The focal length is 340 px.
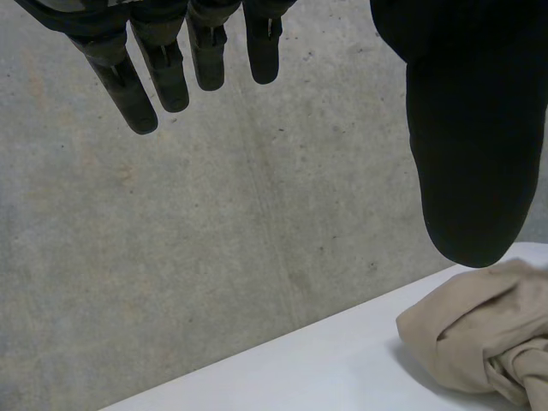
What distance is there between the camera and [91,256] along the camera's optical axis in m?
0.616

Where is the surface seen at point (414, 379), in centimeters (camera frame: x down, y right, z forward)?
(28.0, 22.9, 54.4)

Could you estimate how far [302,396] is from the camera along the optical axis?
547 mm

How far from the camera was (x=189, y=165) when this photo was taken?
0.665 metres

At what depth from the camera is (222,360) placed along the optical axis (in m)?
0.679

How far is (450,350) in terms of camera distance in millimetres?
398

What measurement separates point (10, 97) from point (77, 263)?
1.020 ft

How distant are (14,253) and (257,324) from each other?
0.468m

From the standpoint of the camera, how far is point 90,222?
0.615m

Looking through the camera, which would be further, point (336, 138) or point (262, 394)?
point (336, 138)

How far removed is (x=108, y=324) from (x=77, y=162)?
0.307 m

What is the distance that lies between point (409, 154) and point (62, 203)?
2.466 feet

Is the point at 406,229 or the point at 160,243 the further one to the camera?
the point at 406,229

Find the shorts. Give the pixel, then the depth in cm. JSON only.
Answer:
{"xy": [480, 338], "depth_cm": 36.8}

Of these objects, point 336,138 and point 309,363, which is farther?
point 336,138

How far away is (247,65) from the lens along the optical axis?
696mm

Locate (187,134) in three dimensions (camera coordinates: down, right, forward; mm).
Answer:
(-147, -173, 663)

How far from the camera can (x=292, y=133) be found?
72.6 centimetres
